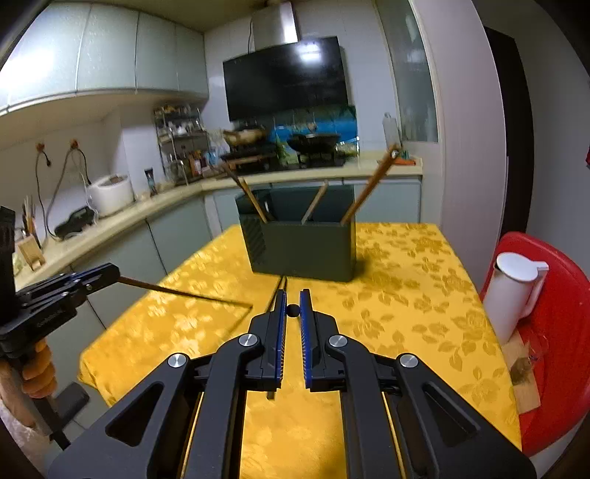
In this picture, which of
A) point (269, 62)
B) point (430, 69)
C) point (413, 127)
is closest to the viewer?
point (430, 69)

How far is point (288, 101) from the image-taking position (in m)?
1.291

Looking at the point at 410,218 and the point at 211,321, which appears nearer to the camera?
the point at 211,321

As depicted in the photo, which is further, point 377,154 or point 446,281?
point 377,154

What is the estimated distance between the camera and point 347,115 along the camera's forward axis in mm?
1354

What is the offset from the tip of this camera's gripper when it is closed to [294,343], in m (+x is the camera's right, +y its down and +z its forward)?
(0.000, 0.102, 0.158)

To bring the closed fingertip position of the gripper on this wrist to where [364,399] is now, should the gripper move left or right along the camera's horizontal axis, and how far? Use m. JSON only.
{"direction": "right", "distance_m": 0.017}

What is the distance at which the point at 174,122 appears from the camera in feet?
4.231

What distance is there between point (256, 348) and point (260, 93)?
162.9 centimetres

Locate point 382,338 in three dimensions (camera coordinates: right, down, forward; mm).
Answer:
(120, 129, 268)

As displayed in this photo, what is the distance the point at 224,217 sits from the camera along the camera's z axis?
1.289 meters

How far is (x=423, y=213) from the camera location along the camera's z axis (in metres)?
0.944

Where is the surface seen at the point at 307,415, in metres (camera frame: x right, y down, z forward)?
(0.015, 0.181, 0.185)

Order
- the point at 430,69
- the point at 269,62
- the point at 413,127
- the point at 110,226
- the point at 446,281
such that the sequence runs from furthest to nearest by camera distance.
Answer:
1. the point at 269,62
2. the point at 413,127
3. the point at 110,226
4. the point at 430,69
5. the point at 446,281

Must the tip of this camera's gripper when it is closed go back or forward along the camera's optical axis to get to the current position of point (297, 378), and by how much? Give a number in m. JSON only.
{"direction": "forward", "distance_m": 0.104}

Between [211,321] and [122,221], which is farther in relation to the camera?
[122,221]

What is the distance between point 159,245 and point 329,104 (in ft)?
4.194

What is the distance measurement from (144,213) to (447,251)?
109.6 centimetres

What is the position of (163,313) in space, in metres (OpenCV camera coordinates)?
(-0.247, 0.136, 0.369)

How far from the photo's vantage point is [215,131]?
1.617 metres

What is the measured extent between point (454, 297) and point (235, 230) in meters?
0.644

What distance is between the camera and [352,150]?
145.4 centimetres

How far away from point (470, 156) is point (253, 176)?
100.8 cm

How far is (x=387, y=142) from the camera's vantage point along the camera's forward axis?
1.299 m

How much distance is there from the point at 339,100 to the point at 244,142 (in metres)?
0.662

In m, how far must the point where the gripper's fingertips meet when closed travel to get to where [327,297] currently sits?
0.253

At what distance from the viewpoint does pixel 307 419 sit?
181 millimetres
